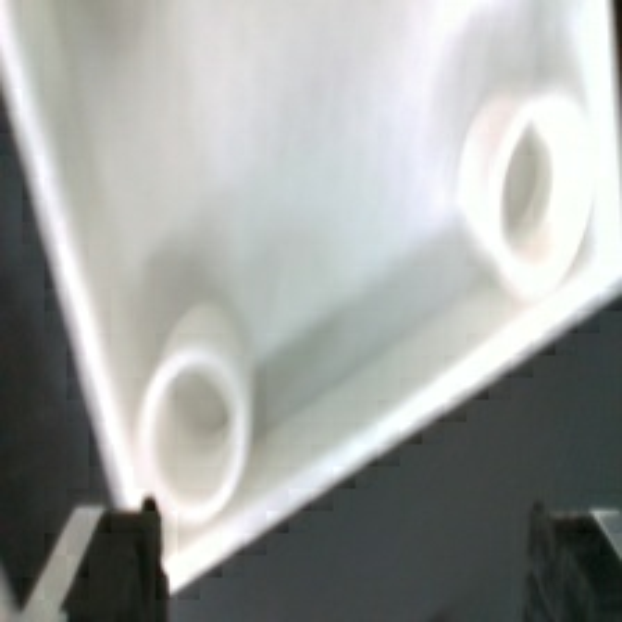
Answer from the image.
pixel <143, 112> camera range: 14.7cm.
pixel <359, 98> camera range: 15.4cm.
pixel <590, 306> camera range: 17.6cm.
pixel <259, 170> camera range: 15.4cm.
pixel <437, 242> camera range: 16.4cm.
pixel <240, 492> camera range: 14.9cm.
